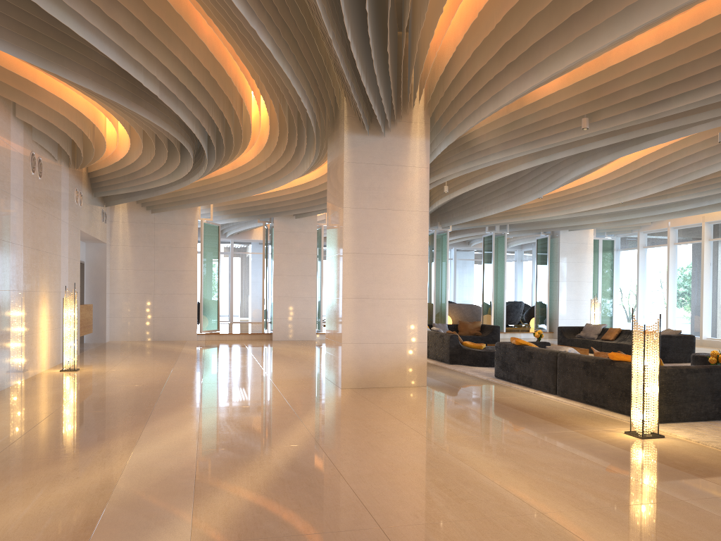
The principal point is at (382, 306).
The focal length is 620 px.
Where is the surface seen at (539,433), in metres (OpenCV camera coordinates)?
(1.49, 1.20, 5.90)

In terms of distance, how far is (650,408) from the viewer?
5.77 meters

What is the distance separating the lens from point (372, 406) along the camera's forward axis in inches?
285

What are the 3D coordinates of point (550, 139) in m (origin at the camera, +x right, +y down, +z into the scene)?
(2.42, -2.41, 8.98)

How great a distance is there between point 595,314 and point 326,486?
45.4 feet

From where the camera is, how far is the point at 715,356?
8.66 meters

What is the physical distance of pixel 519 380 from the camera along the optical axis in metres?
9.06

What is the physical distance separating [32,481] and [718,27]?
699cm

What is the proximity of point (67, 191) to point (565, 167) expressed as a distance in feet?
30.6

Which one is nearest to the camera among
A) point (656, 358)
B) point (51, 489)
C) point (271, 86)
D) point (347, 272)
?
point (51, 489)

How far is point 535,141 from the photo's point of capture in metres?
9.23

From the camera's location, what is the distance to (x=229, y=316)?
82.0 feet

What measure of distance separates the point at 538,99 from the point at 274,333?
1143cm

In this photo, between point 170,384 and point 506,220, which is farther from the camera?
point 506,220

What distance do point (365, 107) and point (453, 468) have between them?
5.11m

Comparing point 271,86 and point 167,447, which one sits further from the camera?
point 271,86

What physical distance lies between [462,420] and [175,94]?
491cm

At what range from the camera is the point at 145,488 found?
13.4 ft

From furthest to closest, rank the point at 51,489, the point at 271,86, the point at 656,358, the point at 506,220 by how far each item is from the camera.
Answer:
the point at 506,220, the point at 271,86, the point at 656,358, the point at 51,489

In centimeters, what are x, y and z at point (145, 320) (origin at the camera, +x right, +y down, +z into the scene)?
(-652, 39, 1721)

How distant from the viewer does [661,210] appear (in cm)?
1599

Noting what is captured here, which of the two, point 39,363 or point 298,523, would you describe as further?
point 39,363

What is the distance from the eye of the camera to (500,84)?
6937mm
